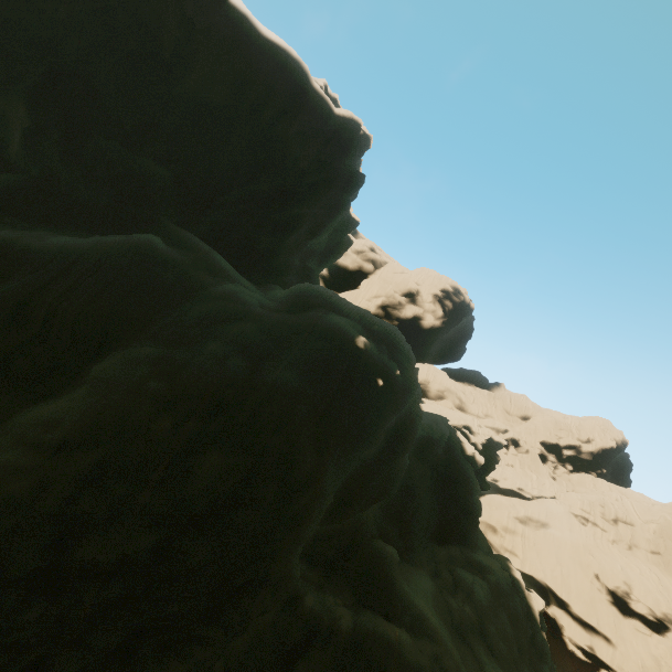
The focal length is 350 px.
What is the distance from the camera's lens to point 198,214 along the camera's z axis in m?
26.4

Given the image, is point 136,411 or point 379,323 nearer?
point 136,411

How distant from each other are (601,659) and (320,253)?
5798 centimetres

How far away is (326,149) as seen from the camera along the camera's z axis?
3235cm

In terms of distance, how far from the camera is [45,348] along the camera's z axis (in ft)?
56.3

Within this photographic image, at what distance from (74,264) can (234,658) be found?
20.6 meters

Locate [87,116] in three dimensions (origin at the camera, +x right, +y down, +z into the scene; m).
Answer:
(-14.79, -13.08, 21.08)

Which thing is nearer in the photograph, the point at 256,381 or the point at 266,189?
the point at 256,381

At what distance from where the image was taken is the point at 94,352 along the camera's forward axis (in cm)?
1764

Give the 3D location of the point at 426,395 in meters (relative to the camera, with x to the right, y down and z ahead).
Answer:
(18.53, 12.20, 72.25)

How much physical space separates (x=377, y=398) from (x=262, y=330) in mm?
6687

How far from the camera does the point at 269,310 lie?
2052 centimetres

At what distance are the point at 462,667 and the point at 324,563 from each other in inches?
326

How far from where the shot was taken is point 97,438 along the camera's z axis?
12389mm

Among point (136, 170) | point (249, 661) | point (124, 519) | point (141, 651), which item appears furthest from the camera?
point (136, 170)

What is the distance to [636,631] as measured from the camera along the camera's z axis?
38.6m

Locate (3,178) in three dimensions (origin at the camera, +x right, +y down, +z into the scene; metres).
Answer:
(-19.02, -9.04, 20.29)

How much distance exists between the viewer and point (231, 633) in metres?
13.7

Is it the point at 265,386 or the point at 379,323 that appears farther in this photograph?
the point at 379,323

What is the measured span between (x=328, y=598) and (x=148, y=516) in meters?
12.0

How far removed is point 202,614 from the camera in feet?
42.9

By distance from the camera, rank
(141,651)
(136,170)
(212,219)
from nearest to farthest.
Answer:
(141,651), (136,170), (212,219)

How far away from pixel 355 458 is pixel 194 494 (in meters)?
7.53
